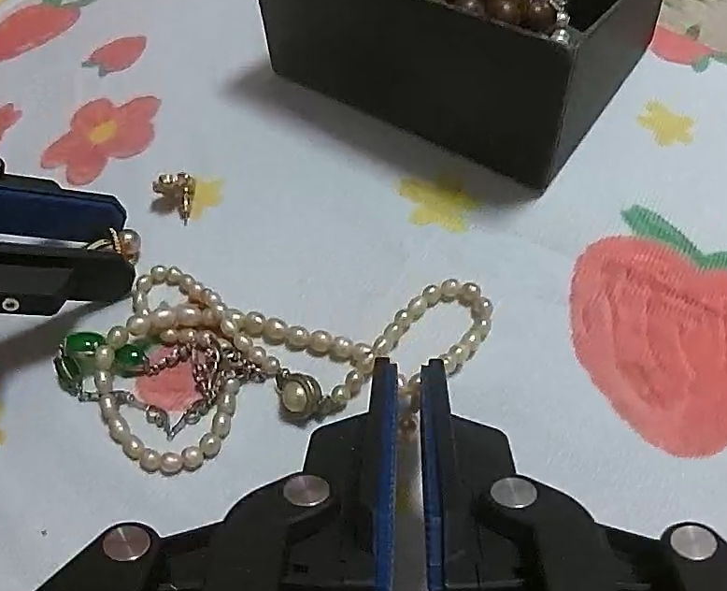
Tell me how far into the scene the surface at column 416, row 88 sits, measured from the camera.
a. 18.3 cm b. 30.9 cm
a
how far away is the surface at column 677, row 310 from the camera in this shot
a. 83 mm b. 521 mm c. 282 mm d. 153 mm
d
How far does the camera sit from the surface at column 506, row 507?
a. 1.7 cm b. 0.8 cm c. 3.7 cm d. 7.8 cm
d
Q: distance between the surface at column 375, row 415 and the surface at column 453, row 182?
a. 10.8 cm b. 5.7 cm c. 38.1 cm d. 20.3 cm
a
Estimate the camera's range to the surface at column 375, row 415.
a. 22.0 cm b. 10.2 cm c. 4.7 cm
b
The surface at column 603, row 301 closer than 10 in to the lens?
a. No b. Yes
b
